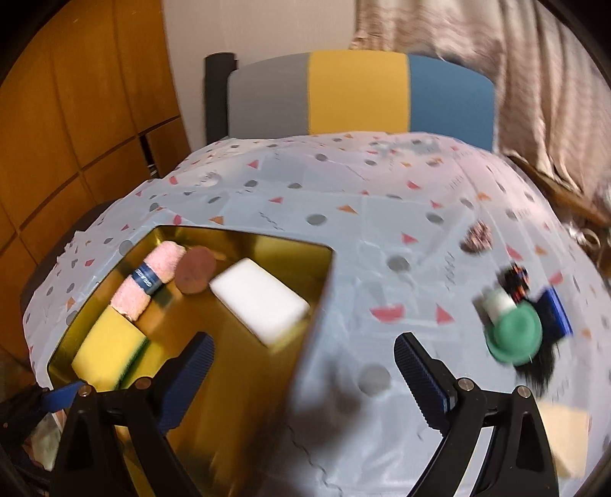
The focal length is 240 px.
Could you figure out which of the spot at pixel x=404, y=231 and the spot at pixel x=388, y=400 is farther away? The spot at pixel x=404, y=231
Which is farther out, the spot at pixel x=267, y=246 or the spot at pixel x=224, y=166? The spot at pixel x=224, y=166
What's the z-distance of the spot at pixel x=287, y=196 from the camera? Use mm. Around 427mm
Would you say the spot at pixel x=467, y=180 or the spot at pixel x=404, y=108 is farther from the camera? The spot at pixel x=404, y=108
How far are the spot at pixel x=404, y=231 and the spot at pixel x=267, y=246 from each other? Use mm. Around 207mm
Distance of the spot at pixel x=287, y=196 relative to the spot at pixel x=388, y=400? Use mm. Around 371mm
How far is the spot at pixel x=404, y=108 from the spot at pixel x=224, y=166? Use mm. Around 666mm
